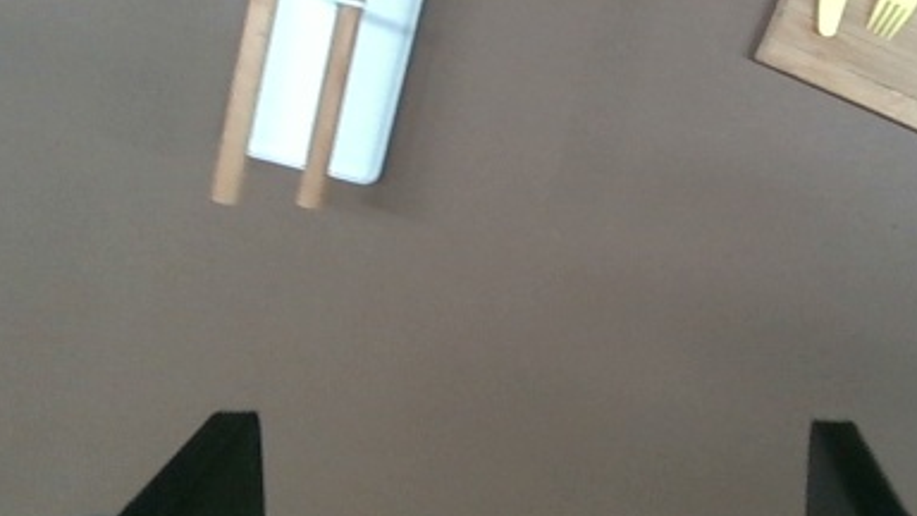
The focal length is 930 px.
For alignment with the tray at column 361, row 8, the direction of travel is left.
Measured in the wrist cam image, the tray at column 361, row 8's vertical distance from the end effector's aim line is 9.5 centimetres up.
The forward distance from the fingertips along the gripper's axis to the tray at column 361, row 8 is 36.4 centimetres.
